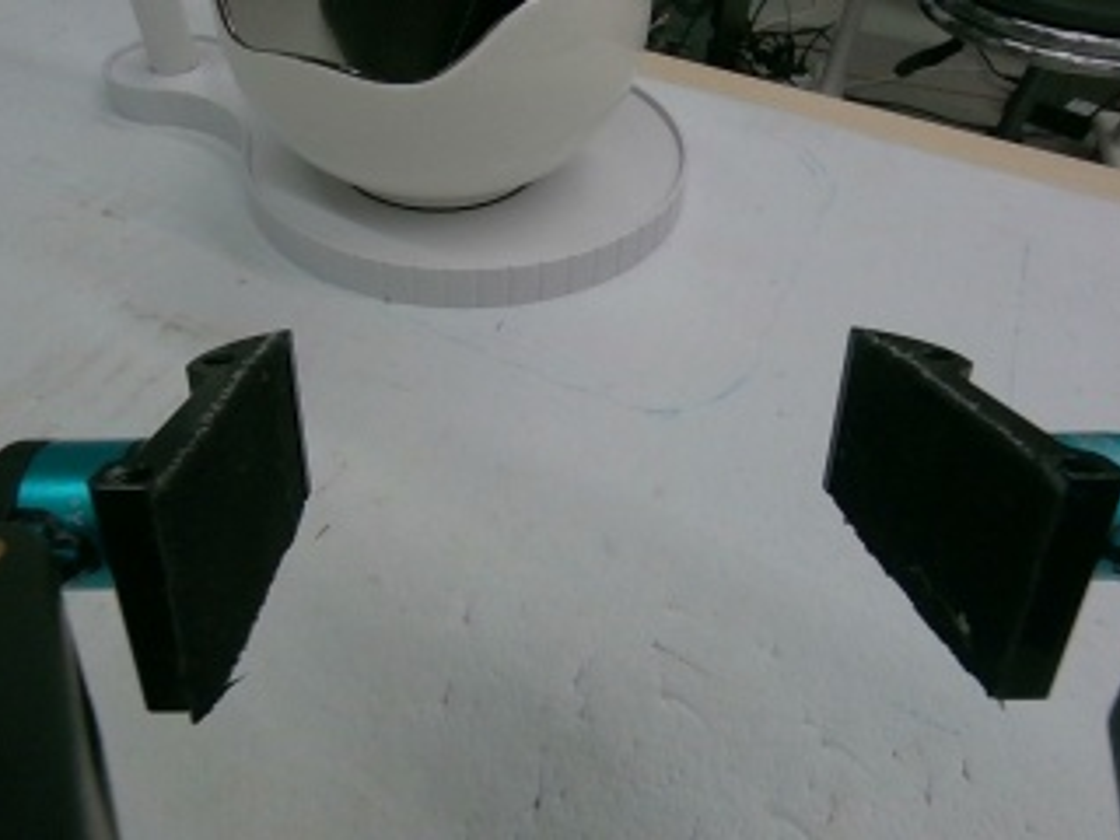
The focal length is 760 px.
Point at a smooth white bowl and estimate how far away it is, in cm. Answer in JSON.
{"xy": [442, 141], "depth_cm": 21.2}
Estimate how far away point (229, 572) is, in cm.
9.0
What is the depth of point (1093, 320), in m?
0.247
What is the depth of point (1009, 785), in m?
0.150
